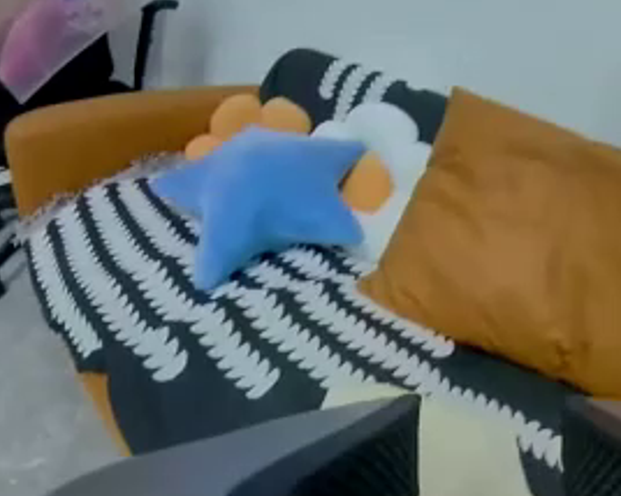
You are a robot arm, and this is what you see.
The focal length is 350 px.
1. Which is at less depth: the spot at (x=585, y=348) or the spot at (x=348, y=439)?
The spot at (x=348, y=439)
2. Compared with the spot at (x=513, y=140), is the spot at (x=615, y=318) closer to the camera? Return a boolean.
True
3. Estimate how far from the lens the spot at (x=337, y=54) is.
84.6 cm
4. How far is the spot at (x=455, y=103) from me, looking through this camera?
51.1 cm
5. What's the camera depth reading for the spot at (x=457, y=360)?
45.4 cm
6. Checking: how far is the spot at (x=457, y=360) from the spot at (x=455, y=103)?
40.9 cm
